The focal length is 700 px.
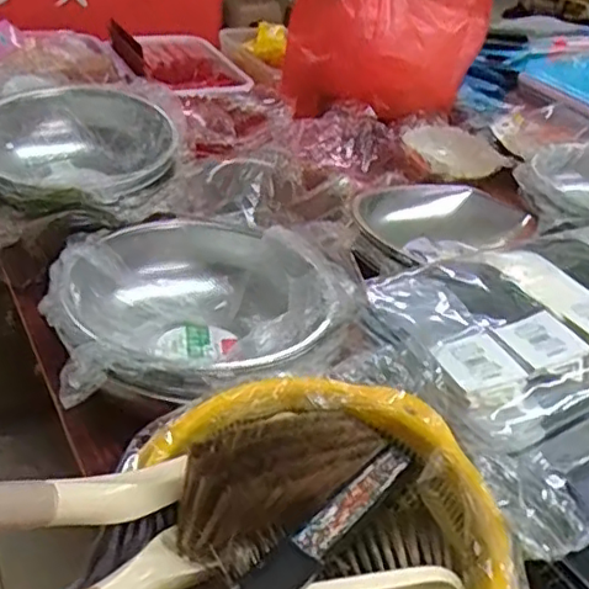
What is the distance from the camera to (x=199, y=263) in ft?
2.771

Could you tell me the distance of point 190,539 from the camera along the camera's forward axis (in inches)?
17.13

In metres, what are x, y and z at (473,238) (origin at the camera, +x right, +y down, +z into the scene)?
(0.279, -0.088, 1.107)

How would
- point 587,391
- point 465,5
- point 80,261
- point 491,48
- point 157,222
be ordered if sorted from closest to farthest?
point 587,391 < point 80,261 < point 157,222 < point 465,5 < point 491,48

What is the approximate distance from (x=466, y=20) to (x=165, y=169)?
70.0cm

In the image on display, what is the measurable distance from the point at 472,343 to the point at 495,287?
0.111 metres

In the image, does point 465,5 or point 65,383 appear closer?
point 65,383

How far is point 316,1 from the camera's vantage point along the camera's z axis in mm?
1216

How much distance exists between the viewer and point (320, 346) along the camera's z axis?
0.668 m

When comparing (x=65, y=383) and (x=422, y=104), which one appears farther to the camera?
(x=422, y=104)

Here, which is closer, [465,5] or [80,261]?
[80,261]

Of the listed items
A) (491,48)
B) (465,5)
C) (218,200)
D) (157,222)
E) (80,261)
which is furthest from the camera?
(491,48)

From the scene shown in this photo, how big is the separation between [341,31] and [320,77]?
84 millimetres

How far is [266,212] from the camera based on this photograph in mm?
1062

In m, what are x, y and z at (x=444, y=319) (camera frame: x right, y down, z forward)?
(0.140, 0.024, 0.667)

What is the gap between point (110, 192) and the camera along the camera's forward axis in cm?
80.0

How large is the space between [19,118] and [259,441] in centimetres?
62.9

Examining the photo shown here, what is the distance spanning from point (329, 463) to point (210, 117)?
0.865m

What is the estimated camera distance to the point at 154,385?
2.037ft

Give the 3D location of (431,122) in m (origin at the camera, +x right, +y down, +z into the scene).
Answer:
(0.261, -0.327, 1.343)

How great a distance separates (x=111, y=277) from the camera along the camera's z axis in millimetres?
770

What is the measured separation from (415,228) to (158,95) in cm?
46.6

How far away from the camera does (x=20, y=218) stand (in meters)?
0.790
